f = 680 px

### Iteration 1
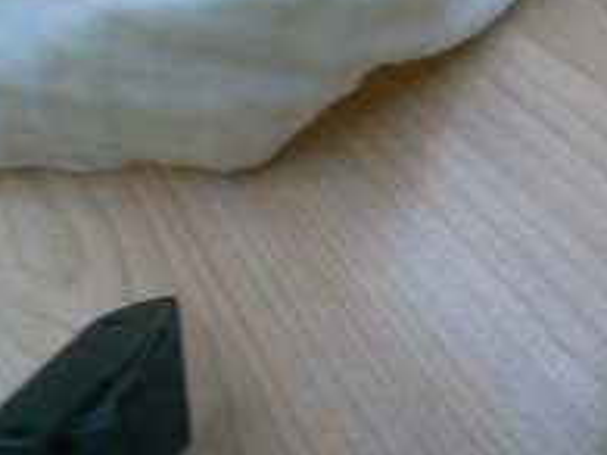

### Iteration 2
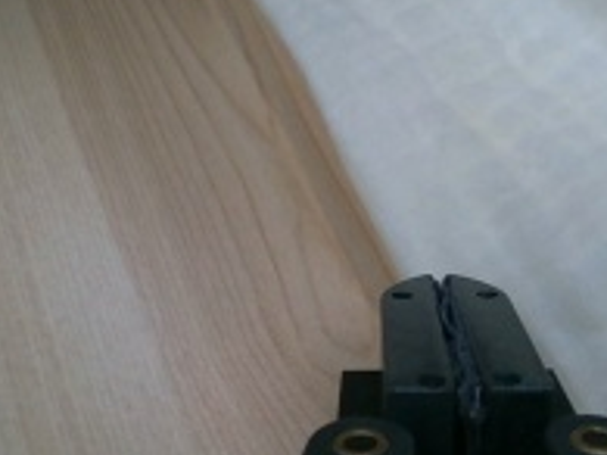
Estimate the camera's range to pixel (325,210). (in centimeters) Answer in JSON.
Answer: {"result_cm": 13.6}
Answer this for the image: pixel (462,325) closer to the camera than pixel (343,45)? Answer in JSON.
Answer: {"result": true}
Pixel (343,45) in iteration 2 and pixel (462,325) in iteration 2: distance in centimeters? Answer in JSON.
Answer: {"result_cm": 8.9}
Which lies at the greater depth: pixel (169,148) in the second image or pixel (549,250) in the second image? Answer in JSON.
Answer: {"result": "pixel (169,148) in the second image"}
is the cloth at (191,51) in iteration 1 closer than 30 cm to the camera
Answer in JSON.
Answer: {"result": true}
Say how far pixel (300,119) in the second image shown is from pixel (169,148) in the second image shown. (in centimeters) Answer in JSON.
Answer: {"result_cm": 2.9}
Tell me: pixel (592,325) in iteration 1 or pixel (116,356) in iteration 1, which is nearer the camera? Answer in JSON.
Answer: {"result": "pixel (116,356) in iteration 1"}
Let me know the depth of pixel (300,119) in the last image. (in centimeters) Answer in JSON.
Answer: {"result_cm": 14.9}
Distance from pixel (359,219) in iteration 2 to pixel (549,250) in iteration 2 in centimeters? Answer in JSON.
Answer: {"result_cm": 4.1}
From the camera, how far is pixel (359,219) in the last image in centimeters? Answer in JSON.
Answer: {"result_cm": 13.3}
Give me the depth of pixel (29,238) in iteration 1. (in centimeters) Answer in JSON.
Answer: {"result_cm": 12.1}
